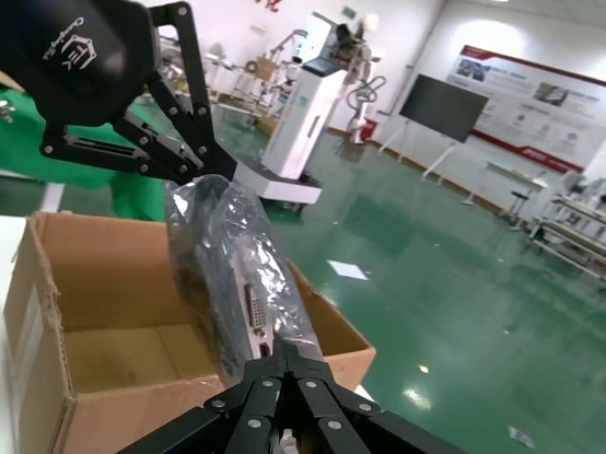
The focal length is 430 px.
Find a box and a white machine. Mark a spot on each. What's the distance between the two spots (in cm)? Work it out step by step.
Box: pixel (111, 363), depth ~ 51.5 cm
White machine: pixel (278, 177), depth ~ 324.3 cm
Gap across the image ~ 45.6 cm
Depth gap = 324.3 - 51.5 = 272.8 cm
Distance = sqrt(gap across the image**2 + depth gap**2) = sqrt(45.6**2 + 272.8**2) = 276.6 cm
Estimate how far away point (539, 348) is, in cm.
285.5
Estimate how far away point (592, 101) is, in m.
5.618
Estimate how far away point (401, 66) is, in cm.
731.9
